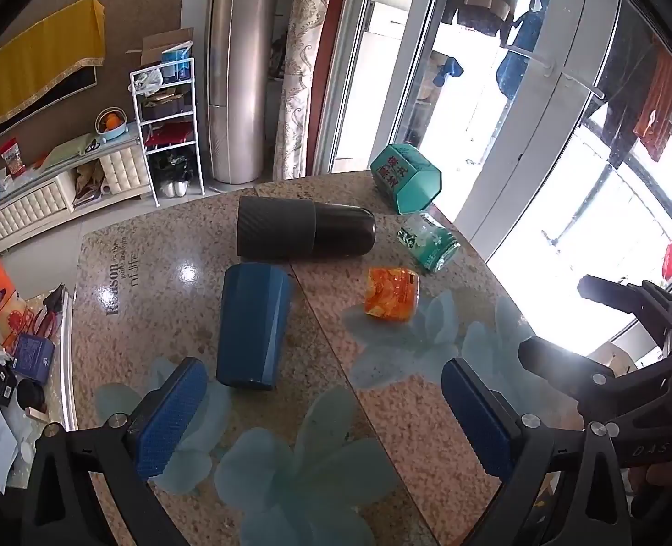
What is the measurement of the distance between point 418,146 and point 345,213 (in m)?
1.702

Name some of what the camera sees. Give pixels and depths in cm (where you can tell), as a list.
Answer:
- teal hexagonal tin [404,179]: 42.6 cm
- orange jar [391,293]: 30.4 cm
- green glass jar [431,243]
- black tumbler [304,226]: 32.8 cm
- dark blue faceted cup [252,326]: 24.7 cm
- speckled table [344,433]: 25.3 cm

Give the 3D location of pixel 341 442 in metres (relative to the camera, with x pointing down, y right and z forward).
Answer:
(0.170, 0.007, 0.247)

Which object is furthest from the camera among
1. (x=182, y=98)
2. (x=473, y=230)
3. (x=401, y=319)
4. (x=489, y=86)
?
(x=489, y=86)

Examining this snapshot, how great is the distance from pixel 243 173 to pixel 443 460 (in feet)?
5.535

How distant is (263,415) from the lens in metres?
0.250

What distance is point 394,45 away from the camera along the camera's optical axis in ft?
4.066

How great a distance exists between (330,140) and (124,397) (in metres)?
1.681

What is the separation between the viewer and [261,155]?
1590mm

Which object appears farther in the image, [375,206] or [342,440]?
[375,206]

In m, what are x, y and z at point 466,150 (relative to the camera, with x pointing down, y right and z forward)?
(-0.849, 0.902, 1.663)

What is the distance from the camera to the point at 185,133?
4.134ft

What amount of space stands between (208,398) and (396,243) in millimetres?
343

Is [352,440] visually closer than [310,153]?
Yes

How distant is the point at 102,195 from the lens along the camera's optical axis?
1.259 m

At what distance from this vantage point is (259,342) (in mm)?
242

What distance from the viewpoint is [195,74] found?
1.082m

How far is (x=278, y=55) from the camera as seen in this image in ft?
4.098
